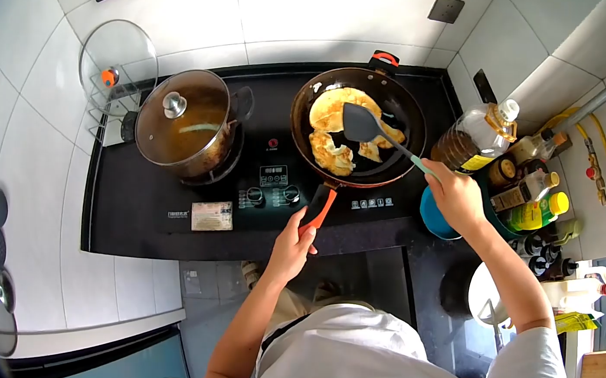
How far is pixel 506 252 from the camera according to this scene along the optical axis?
0.975ft

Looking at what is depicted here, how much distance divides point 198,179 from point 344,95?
450 mm

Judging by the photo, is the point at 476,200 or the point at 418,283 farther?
the point at 418,283

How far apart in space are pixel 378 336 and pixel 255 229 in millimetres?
405

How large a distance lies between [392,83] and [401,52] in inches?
8.25

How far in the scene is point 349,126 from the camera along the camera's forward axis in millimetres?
573

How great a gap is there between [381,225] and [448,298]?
0.330 m

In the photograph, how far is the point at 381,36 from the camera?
2.248 feet

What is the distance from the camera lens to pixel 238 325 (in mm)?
378

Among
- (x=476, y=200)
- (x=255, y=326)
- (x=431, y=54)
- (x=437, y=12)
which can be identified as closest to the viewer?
(x=476, y=200)

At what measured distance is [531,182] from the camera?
49.4cm

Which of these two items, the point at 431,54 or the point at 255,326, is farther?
the point at 431,54

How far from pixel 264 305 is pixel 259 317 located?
0.023 m

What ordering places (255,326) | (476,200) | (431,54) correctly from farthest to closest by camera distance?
(431,54)
(255,326)
(476,200)

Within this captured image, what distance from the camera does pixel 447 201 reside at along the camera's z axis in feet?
1.158

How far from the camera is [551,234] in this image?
23.51 inches

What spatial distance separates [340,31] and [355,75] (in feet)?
0.558

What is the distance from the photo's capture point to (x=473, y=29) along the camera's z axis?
0.593 metres

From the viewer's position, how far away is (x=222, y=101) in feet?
1.967

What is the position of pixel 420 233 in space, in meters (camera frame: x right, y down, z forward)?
(0.313, 0.127, 0.666)

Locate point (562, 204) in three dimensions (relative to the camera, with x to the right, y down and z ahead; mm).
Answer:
(602, 53, 404)

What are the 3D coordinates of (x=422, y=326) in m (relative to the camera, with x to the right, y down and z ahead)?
(0.296, 0.379, 0.593)
